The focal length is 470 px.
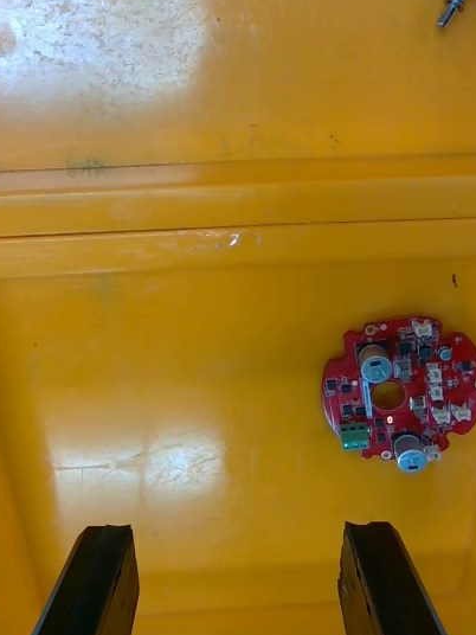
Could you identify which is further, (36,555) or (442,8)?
(36,555)

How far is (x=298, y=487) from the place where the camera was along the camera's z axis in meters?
0.297

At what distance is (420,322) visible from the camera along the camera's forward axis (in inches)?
9.65

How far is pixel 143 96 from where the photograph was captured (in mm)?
214

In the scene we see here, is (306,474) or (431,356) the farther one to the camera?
(306,474)

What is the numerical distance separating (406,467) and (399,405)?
0.035 m

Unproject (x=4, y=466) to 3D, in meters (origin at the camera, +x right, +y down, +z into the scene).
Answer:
(-0.143, 0.091, 0.282)

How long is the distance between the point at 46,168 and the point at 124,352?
102 mm

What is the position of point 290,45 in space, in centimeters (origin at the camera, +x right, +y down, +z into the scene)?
(2.4, -12.2, 20.8)

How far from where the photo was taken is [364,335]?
0.253 metres

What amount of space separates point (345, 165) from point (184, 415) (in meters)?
0.164

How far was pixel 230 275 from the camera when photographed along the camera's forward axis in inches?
9.67

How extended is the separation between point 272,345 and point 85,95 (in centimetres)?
15.5

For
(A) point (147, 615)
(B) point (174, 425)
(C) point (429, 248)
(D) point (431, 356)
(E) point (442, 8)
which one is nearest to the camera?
(C) point (429, 248)

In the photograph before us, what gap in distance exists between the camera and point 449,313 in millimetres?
256

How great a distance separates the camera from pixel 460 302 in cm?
25.4

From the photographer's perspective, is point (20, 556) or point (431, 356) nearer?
point (431, 356)

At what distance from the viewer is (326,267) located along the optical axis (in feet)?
0.803

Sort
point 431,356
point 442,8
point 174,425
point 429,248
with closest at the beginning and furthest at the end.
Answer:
1. point 429,248
2. point 442,8
3. point 431,356
4. point 174,425

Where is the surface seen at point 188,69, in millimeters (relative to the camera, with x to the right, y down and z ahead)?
(-22, -112, 210)

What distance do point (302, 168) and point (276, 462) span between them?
0.576ft

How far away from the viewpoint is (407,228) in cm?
17.2

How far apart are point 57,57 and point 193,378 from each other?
17.2 cm
